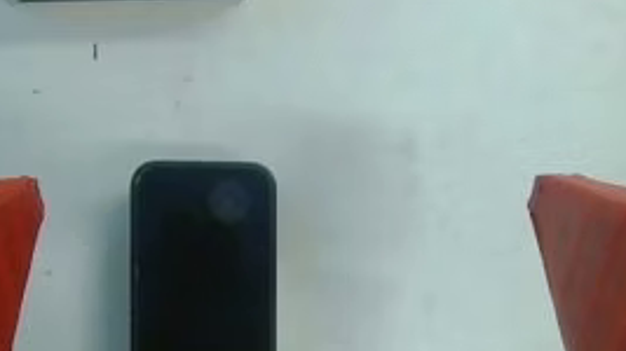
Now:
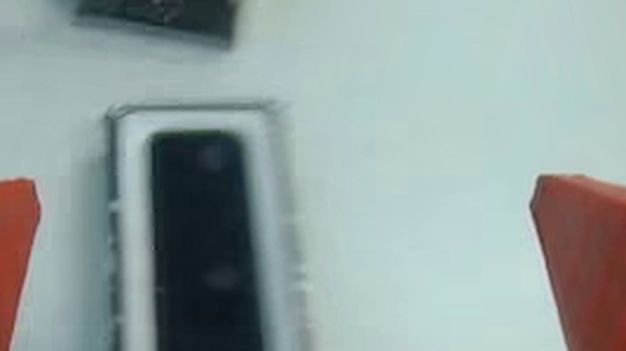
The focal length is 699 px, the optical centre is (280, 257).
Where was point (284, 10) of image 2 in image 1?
out of view
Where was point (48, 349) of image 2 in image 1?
out of view
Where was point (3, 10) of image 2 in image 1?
out of view
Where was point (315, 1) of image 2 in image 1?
out of view
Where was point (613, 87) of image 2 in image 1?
out of view
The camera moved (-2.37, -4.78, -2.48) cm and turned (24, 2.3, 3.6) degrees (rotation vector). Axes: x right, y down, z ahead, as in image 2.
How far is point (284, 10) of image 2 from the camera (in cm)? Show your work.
Match in image 1: out of view, so can't triangulate
Depth: about 24.4 cm
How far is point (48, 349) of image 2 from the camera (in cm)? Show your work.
Match in image 1: out of view, so can't triangulate
Depth: about 18.6 cm
